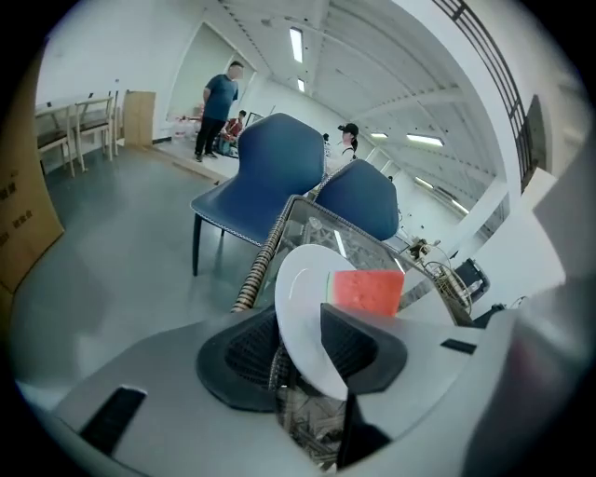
[request] How far from the camera would you say the point at [250, 115] is in centimetres?
[reply] 350.2 centimetres
[request] How far from the camera would you say the point at [189, 265] is in centimetres?
[reply] 67.9 centimetres
[request] How far from the camera would you say the point at [183, 157] is in centimetres?
[reply] 170.5 centimetres
[request] How far from the camera would you say the point at [356, 167] is in centimetres?
[reply] 55.9 centimetres
[request] How far from the camera would you say the point at [295, 222] is in centimetres?
[reply] 24.3 centimetres
[request] How far from the camera would you say the point at [337, 192] is in centimetres?
[reply] 57.9 centimetres
[request] How far from the camera would you say the point at [277, 237] is in centimetres?
[reply] 17.7 centimetres
